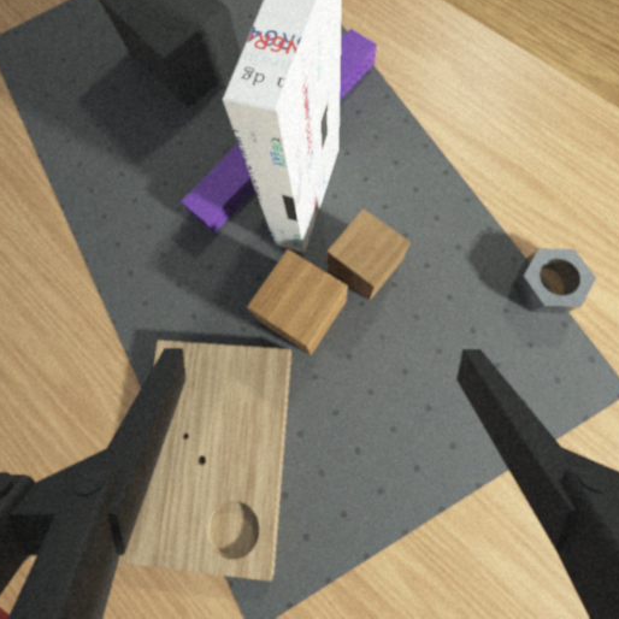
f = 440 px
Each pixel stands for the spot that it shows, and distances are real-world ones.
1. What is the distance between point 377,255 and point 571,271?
130 millimeters
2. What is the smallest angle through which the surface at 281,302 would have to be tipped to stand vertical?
90°
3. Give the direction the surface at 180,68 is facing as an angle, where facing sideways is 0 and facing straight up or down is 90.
0°
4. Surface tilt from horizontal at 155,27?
0°
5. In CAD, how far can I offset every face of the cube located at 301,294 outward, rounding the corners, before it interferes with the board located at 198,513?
5 millimeters
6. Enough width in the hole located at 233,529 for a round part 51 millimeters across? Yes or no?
no
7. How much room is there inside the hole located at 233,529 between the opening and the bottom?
7 millimeters
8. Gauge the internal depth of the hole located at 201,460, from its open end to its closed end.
8 millimeters
